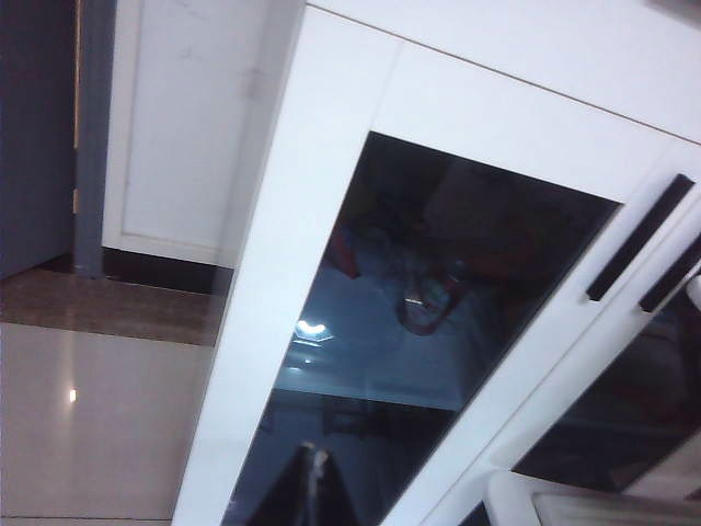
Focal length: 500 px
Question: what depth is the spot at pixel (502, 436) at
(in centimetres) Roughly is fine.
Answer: That's 70 centimetres.

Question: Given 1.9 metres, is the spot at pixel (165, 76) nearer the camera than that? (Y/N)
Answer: Y

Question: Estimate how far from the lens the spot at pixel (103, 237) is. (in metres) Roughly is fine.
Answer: That's 1.19 metres.

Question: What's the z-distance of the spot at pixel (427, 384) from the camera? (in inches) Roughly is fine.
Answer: I'd say 25 inches.

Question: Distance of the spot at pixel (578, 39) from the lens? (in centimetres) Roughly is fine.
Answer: The depth is 36 centimetres.

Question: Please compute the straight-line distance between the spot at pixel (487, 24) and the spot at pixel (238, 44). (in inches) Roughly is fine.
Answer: Just about 29 inches.

